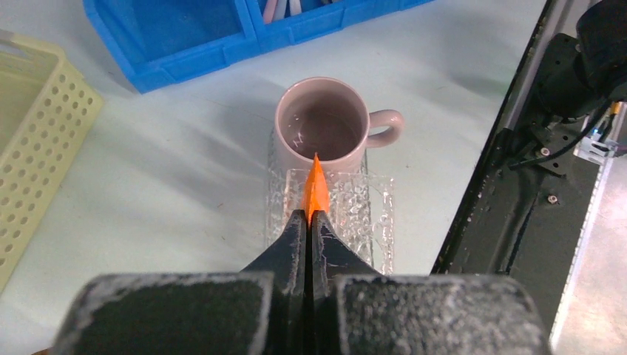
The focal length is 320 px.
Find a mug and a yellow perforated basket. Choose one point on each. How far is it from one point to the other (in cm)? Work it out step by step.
Mug: pixel (325, 121), depth: about 36.6 cm
Yellow perforated basket: pixel (51, 105), depth: about 32.7 cm
Difference in the image plane: about 28.7 cm
Depth difference = 36.6 - 32.7 = 3.9 cm
Straight-line distance = sqrt(difference in the image plane^2 + depth difference^2) = sqrt(28.7^2 + 3.9^2) = 29.0 cm
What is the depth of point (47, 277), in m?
0.34
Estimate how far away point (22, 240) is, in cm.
33.9
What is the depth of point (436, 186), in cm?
37.7
